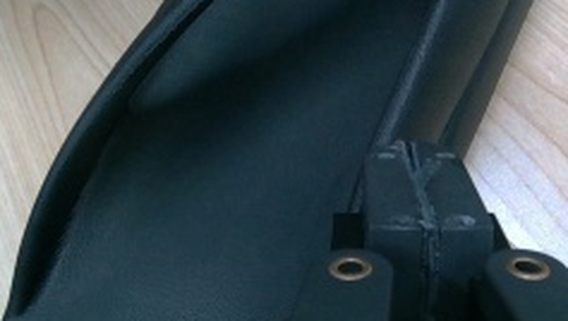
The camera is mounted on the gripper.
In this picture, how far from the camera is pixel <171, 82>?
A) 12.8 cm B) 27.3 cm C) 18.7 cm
C) 18.7 cm
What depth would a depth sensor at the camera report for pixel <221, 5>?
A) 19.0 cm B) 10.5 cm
A) 19.0 cm
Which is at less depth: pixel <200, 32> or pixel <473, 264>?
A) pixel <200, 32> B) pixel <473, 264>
B) pixel <473, 264>
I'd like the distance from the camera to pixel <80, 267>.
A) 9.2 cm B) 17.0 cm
B) 17.0 cm
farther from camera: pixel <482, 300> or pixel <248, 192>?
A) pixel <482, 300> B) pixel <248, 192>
B) pixel <248, 192>
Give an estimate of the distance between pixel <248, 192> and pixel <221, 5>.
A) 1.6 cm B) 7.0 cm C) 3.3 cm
B) 7.0 cm
